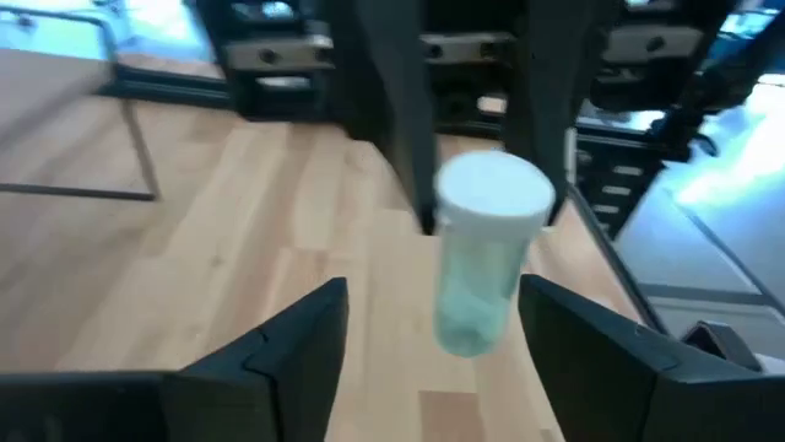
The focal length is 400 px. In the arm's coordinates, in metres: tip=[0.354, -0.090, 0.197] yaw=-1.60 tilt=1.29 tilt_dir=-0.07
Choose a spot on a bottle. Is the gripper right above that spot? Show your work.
Bottle: pixel (487, 257)
Spot straight below the gripper: (433, 294)
Gap right in the picture ≈ 0.008 m
Gap up in the picture ≈ -0.008 m, after correcting for the viewing angle (in raw pixels, the point is above the landing spot)
Picture right, in the arm's axes = (cos(yaw), sin(yaw)) = (cos(-1.60), sin(-1.60)) = (-0.029, -1.000)
Picture up, in the arm's axes = (-sin(yaw), cos(yaw)) = (1.000, -0.029)
Move = gap right × picture right + gap up × picture up = 0.008 × (-0.029, -1.000) + (-0.008) × (1.000, -0.029) = (-0.008, -0.008) m
Goal = tip + move = (0.354, -0.090) + (-0.008, -0.008) = (0.346, -0.098) m
Length of the move = √((-0.008)² + (-0.008)²) = 0.011 m
Lined up (within 0.02 m)? 0.011 < 0.02, so yes
